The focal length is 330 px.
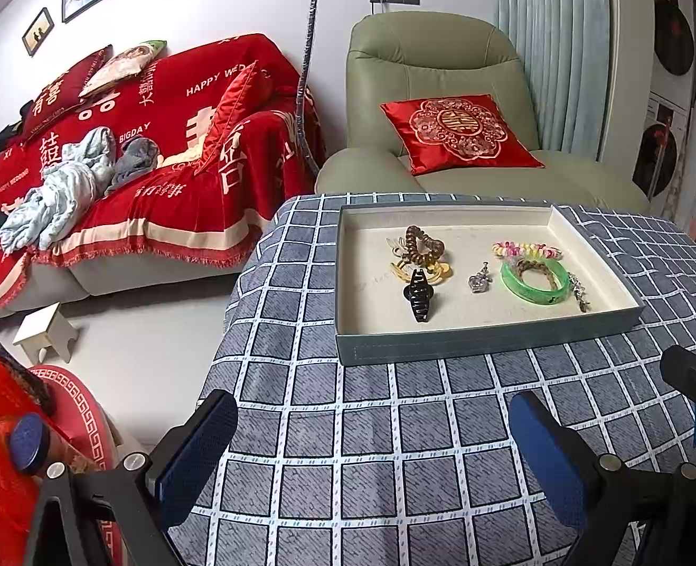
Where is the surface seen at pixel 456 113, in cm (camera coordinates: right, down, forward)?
(33.4, -54.6, 89.8)

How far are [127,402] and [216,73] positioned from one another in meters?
1.36

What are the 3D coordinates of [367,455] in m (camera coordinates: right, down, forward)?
(0.011, 0.109, 0.186)

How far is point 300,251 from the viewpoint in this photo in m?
0.37

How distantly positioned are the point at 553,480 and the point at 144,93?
177.1 cm

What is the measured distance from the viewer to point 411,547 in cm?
13.6

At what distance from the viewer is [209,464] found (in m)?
0.08

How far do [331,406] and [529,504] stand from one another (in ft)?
0.50

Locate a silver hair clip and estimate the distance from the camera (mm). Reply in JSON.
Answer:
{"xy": [579, 291], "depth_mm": 273}

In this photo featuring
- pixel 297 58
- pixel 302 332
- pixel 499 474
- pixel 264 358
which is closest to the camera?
pixel 499 474

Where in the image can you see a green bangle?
[535,281]

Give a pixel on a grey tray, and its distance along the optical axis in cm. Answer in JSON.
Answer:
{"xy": [475, 344], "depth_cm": 23.0}

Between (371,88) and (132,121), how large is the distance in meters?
1.13

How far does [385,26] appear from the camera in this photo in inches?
38.55

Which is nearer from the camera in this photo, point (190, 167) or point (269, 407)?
point (269, 407)

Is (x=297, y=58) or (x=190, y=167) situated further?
(x=297, y=58)

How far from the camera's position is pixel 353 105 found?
110.8 cm

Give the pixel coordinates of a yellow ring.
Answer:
(435, 271)

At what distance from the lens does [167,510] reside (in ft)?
0.18

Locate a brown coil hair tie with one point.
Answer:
[423, 247]

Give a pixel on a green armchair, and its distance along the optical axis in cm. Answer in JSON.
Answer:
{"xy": [438, 112], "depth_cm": 90.9}

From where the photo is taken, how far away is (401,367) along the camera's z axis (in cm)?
24.0

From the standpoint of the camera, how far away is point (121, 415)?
0.82m
